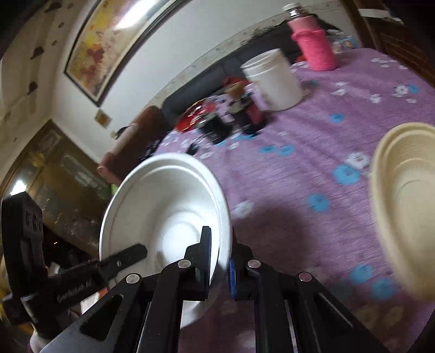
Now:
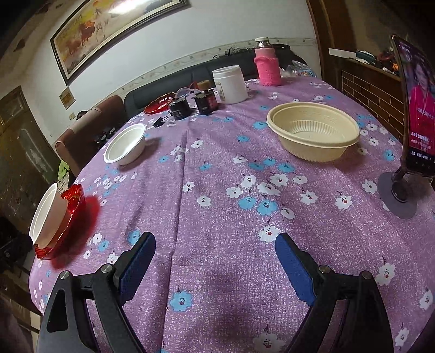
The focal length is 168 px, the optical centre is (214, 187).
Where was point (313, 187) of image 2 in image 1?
out of view
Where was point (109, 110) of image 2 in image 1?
[147, 123]
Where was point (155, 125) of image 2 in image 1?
[188, 152]
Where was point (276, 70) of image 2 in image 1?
[326, 46]
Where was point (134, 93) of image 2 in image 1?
[168, 100]
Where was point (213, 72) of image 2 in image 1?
[245, 66]
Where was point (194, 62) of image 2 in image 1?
[222, 54]
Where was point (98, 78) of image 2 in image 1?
[128, 94]
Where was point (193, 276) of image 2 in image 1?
out of view
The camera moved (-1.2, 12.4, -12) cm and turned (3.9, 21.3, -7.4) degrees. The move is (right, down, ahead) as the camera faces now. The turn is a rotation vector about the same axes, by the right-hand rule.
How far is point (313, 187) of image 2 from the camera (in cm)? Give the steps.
Match in image 1: out of view, so can't triangulate
Depth by eye ≈ 17.9 cm
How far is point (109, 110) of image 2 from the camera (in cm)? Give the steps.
Match in image 1: (147, 123)
Lens distortion: too large to triangulate
Depth by eye ≈ 137.8 cm
